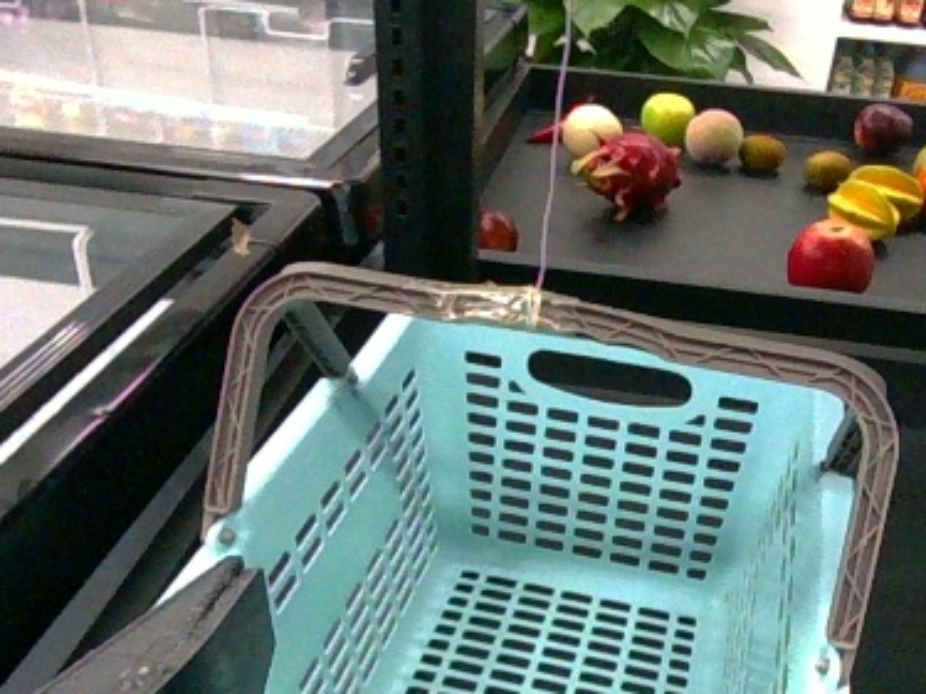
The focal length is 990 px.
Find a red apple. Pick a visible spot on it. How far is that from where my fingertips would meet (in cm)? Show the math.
Where the fingertips would meet: pixel (656, 623), depth ≈ 10.2 cm
Red apple: pixel (830, 255), depth ≈ 109.0 cm
Forward = object depth - fingertip depth = 109.0 - 10.2 = 98.8 cm
Right of the fingertips ≈ 28.0 cm
Down from the fingertips ≈ -19.9 cm
Total distance = √(forward² + right² + down²) = √(98.8² + 28.0² + (-19.9)²) = 104.6 cm
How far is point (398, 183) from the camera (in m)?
0.892
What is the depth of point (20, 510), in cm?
52.5
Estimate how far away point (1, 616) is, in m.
0.518
